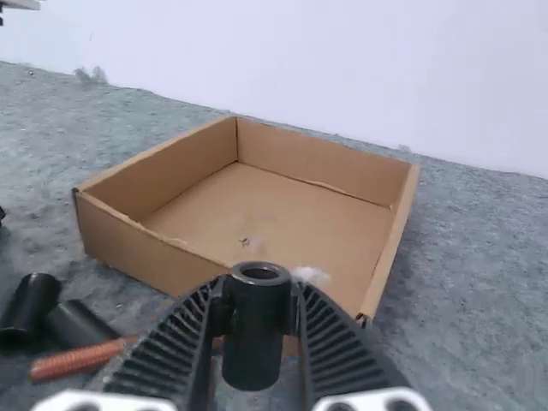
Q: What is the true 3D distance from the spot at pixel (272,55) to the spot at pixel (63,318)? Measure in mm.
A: Best guess: 311 mm.
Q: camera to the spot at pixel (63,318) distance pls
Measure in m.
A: Estimated at 0.167 m.
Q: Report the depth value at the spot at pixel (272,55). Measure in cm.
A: The spot at pixel (272,55) sits about 38.9 cm away.
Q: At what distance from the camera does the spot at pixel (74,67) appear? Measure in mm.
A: Its depth is about 476 mm.
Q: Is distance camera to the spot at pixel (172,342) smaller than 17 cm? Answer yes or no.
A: Yes.
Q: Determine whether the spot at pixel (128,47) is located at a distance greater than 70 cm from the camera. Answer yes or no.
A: No.
